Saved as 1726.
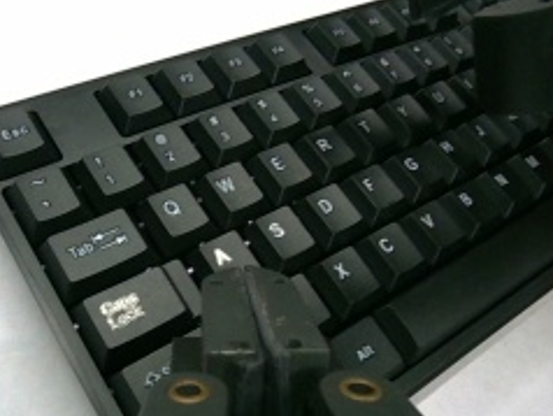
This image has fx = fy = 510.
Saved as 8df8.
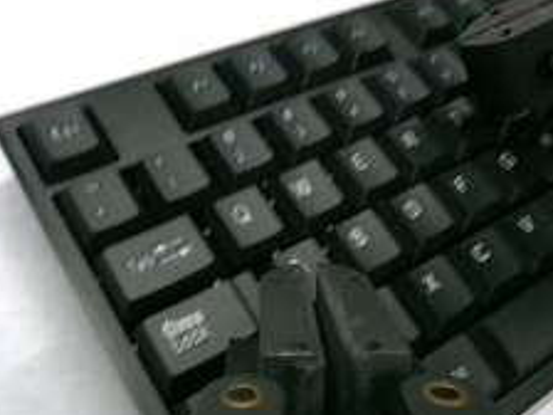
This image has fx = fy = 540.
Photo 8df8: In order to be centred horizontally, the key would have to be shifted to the right.
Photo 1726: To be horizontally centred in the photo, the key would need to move right.
